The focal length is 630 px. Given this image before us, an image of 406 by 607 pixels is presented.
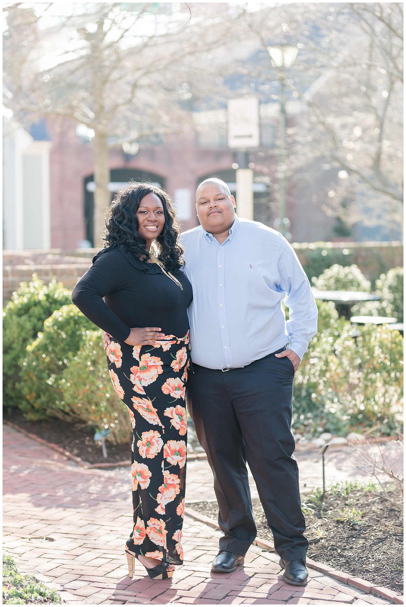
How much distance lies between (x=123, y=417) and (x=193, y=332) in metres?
2.29

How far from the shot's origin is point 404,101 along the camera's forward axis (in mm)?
3412

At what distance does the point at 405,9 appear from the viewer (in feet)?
22.1

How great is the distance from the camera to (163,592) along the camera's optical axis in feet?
9.68

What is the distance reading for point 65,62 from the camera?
1055cm

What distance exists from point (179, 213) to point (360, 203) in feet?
80.2

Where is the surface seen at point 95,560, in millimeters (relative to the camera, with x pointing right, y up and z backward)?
(-566, -1350, -3326)

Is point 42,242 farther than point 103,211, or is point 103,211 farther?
point 42,242

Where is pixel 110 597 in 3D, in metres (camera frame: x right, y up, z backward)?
(-0.42, -1.34, -2.89)

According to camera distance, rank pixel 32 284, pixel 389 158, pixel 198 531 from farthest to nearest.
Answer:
pixel 389 158 > pixel 32 284 > pixel 198 531

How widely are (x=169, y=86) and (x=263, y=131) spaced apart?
48.4 ft

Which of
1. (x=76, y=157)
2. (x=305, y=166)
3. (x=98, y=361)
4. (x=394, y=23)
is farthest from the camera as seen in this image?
(x=76, y=157)

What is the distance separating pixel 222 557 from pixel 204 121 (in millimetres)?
17407

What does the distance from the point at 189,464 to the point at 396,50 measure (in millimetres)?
8388

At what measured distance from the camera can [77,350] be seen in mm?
5895

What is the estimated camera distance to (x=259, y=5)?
10.2m

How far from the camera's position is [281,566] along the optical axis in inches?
126

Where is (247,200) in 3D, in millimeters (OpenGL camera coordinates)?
(632, 1476, -9016)

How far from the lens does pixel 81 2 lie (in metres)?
6.51

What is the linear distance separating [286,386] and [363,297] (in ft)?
23.8

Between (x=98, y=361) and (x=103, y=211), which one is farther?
(x=103, y=211)

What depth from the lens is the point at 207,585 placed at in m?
3.03

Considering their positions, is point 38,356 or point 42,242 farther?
point 42,242
